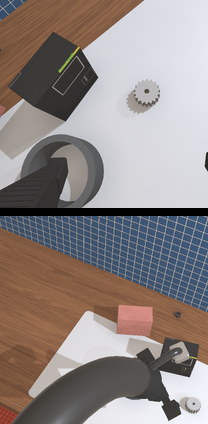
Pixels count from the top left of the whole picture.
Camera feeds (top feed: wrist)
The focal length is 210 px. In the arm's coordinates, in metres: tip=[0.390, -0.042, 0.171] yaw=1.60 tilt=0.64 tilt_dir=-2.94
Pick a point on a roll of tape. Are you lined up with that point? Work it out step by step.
Roll of tape: pixel (50, 147)
Going straight down, the gripper lands at: (143, 161)
Offset right in the picture ~ -0.122 m
Offset up in the picture ~ 0.022 m
Picture right, in the arm's axes = (cos(yaw), sin(yaw)) = (cos(1.60), sin(1.60)) = (-0.029, 1.000)
Picture up, in the arm's axes = (-sin(yaw), cos(yaw)) = (-1.000, -0.029)
Move = offset right * picture right + offset up * picture up = -0.122 * (-0.029, 1.000) + 0.022 * (-1.000, -0.029) = (-0.018, -0.123) m
New position = tip + move = (0.390, -0.042) + (-0.018, -0.123) = (0.372, -0.165) m
Distance to move = sqrt((-0.018)**2 + (-0.123)**2) = 0.124 m
Lined up (within 0.02 m)? 0.124 >= 0.02, so no
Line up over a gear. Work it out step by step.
Gear: pixel (147, 89)
Going straight down, the gripper lands at: (143, 161)
Offset right in the picture ~ 0.013 m
Offset up in the picture ~ 0.098 m
Picture right, in the arm's axes = (cos(yaw), sin(yaw)) = (cos(1.60), sin(1.60)) = (-0.029, 1.000)
Picture up, in the arm's axes = (-sin(yaw), cos(yaw)) = (-1.000, -0.029)
Move = offset right * picture right + offset up * picture up = 0.013 * (-0.029, 1.000) + 0.098 * (-1.000, -0.029) = (-0.098, 0.010) m
New position = tip + move = (0.390, -0.042) + (-0.098, 0.010) = (0.292, -0.032) m
Distance to move = sqrt((-0.098)**2 + 0.010**2) = 0.099 m
Lined up to begin with (within 0.02 m)? 0.099 >= 0.02, so no
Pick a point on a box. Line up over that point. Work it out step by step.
Box: pixel (55, 77)
Going straight down, the gripper lands at: (143, 161)
Offset right in the picture ~ -0.089 m
Offset up in the picture ~ 0.094 m
Picture right, in the arm's axes = (cos(yaw), sin(yaw)) = (cos(1.60), sin(1.60)) = (-0.029, 1.000)
Picture up, in the arm's axes = (-sin(yaw), cos(yaw)) = (-1.000, -0.029)
Move = offset right * picture right + offset up * picture up = -0.089 * (-0.029, 1.000) + 0.094 * (-1.000, -0.029) = (-0.091, -0.092) m
New position = tip + move = (0.390, -0.042) + (-0.091, -0.092) = (0.299, -0.134) m
Distance to move = sqrt((-0.091)**2 + (-0.092)**2) = 0.129 m
Lined up to begin with (within 0.02 m)? 0.129 >= 0.02, so no
